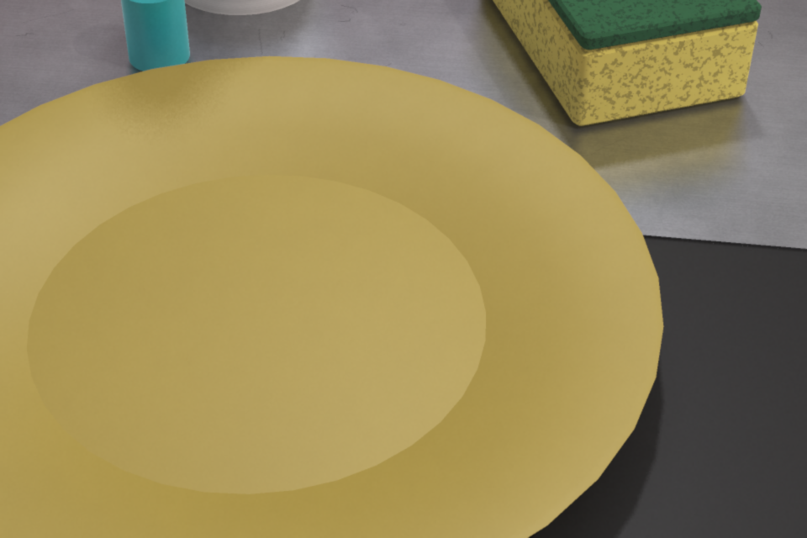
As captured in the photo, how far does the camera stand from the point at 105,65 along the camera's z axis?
0.549 meters

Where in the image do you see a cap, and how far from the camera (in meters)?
[155, 33], 0.534 meters

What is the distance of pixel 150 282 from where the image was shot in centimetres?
45.7

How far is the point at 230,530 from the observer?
38.1 cm

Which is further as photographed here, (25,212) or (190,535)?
(25,212)

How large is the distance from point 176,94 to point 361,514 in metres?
0.188

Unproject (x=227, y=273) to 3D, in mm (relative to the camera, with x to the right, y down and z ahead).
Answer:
(-53, 1, 460)

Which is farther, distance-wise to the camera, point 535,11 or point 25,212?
point 535,11

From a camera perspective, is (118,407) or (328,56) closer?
(118,407)

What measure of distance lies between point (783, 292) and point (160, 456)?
19.5 cm

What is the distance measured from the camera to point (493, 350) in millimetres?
435

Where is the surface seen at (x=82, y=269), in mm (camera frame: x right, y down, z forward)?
(-98, 0, 461)

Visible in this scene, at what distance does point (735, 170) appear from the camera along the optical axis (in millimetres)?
506

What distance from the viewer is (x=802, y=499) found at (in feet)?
1.322

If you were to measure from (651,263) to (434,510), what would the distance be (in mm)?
110

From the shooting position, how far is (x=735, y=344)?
0.446 metres

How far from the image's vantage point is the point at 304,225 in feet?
1.565
